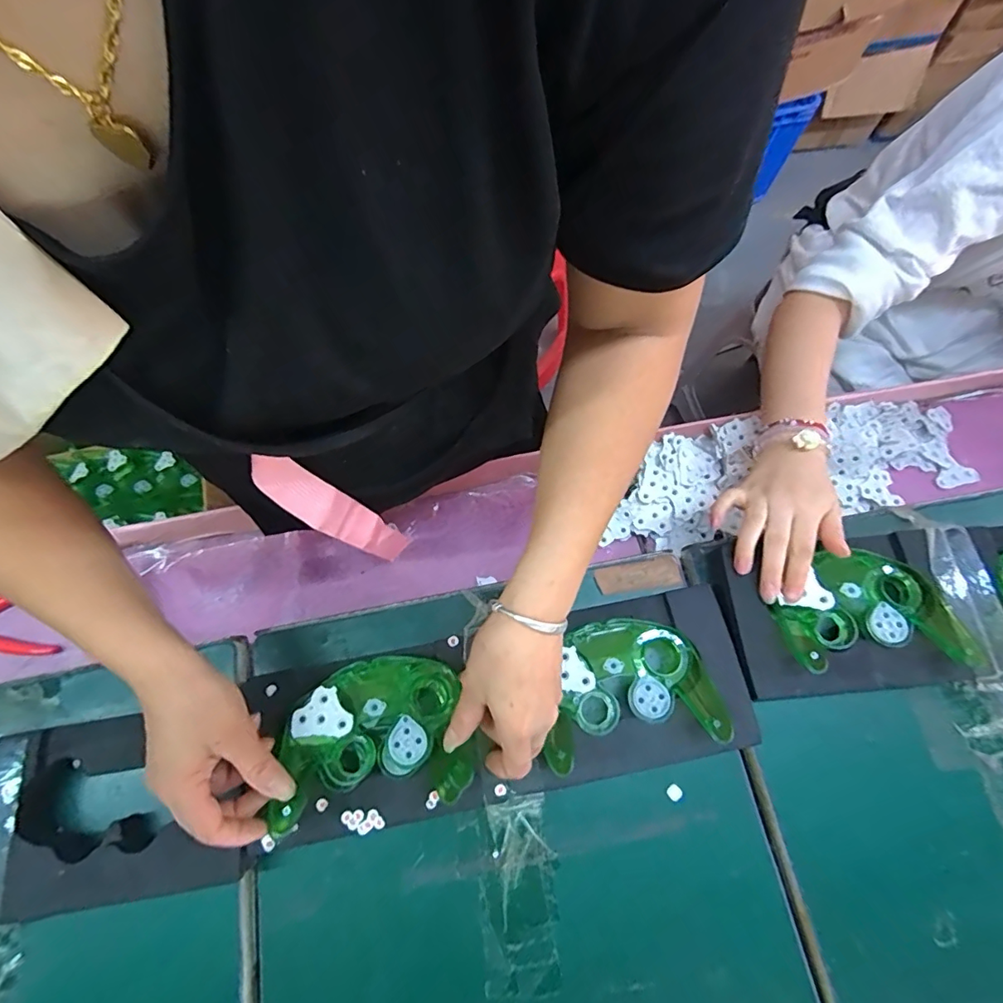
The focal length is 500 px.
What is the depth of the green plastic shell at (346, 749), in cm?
36.6
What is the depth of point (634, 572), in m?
0.46
